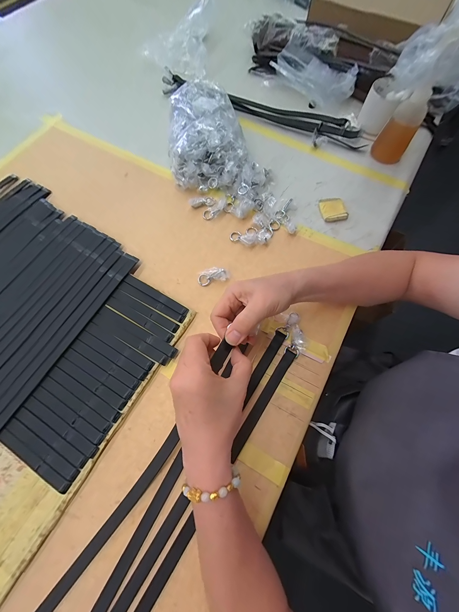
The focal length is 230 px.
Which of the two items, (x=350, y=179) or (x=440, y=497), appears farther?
(x=350, y=179)

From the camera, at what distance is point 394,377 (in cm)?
28.9

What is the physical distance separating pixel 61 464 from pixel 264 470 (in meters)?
0.270

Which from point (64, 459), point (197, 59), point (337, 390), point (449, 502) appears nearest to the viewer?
point (449, 502)

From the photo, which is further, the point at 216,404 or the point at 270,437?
the point at 270,437

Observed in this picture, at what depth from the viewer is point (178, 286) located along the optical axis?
1.356 feet

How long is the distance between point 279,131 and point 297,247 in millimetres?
324

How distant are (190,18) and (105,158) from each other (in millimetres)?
447

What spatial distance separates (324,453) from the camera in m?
0.356

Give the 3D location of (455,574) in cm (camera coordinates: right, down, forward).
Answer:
(15.6, 18.5, 16.0)

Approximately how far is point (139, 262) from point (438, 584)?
1.617ft

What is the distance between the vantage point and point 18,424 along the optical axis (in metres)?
0.326

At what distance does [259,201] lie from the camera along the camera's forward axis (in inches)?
18.27

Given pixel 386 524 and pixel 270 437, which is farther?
pixel 270 437

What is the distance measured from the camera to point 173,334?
1.222 feet

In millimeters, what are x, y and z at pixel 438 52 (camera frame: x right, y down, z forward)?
(318, -387, 354)

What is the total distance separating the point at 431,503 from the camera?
196 mm

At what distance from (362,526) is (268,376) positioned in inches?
7.10

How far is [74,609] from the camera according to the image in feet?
0.859

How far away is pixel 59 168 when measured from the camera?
512 millimetres

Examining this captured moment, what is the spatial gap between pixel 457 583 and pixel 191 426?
21.4 centimetres

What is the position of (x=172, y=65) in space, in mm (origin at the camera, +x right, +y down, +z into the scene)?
(-152, -647, 626)

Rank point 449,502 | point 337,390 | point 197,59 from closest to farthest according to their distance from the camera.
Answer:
point 449,502, point 337,390, point 197,59
